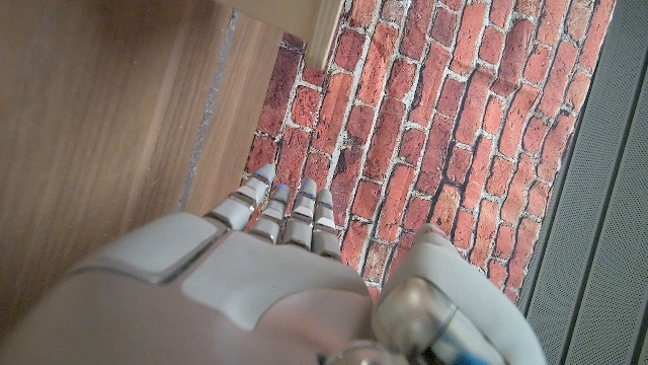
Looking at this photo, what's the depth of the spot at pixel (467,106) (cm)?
59.0 centimetres
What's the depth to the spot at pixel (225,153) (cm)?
33.3 centimetres
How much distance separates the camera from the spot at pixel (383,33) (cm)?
54.8 centimetres
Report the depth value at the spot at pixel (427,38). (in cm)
56.4 centimetres
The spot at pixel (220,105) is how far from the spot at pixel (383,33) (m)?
0.470 metres
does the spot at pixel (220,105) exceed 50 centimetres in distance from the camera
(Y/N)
N
